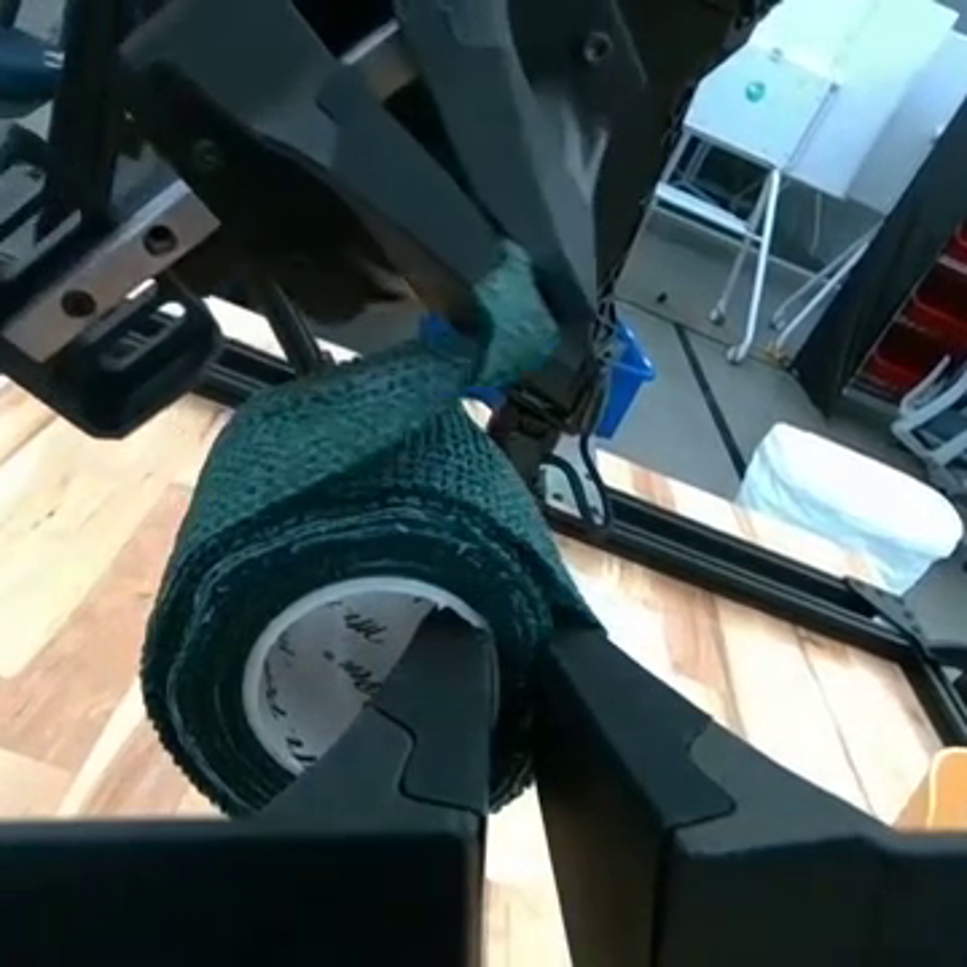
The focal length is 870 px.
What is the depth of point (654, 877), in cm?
6.1
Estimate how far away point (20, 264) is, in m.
0.160
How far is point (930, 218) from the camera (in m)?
3.765
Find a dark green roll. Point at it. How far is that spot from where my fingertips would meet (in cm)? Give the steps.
Where the fingertips would meet: at (512, 635), depth ≈ 10.9 cm
Dark green roll: at (361, 484), depth ≈ 9.9 cm
Forward = object depth − fingertip depth = 9.9 − 10.9 = -1.0 cm
Right of the fingertips ≈ -1.8 cm
Down from the fingertips ≈ -1.9 cm
Distance = √(forward² + right² + down²) = √((-1.0)² + (-1.8)² + (-1.9)²) = 2.8 cm
